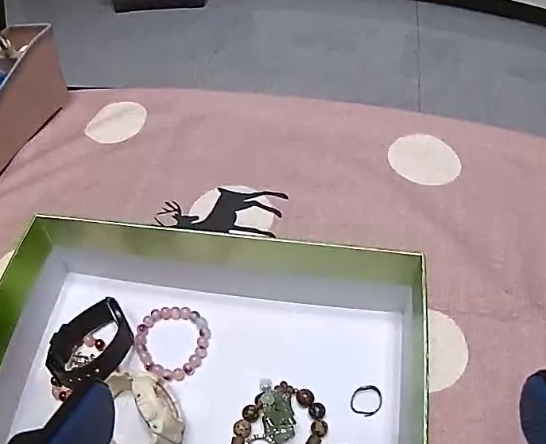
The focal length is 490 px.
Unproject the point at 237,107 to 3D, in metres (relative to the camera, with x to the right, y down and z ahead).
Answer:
(-0.040, -0.124, 0.518)

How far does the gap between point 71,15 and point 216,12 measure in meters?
0.63

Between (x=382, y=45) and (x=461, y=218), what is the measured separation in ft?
3.95

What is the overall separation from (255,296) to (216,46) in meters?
1.28

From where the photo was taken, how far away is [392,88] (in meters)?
1.31

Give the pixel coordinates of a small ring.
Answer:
(365,400)

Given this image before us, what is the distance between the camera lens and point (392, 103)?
126.1 cm

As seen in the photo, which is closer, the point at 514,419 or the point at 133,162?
the point at 514,419

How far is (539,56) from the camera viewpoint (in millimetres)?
1449

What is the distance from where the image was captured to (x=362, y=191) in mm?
436

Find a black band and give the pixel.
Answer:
(89, 339)

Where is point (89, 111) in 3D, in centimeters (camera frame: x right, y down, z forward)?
(-21.4, -12.8, 53.1)

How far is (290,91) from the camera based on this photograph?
1.30m

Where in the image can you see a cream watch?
[145, 430]

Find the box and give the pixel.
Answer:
[411, 422]

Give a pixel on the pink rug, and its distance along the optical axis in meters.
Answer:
(526, 215), 0.411 meters

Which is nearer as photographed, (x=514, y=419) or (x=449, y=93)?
(x=514, y=419)

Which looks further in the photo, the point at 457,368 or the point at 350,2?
the point at 350,2

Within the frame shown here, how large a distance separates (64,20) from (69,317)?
1737 millimetres

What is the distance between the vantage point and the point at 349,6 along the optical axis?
1640mm

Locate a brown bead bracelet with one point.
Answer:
(280, 434)

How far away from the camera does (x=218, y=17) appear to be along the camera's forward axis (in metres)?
1.60

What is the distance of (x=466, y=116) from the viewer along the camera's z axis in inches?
48.33
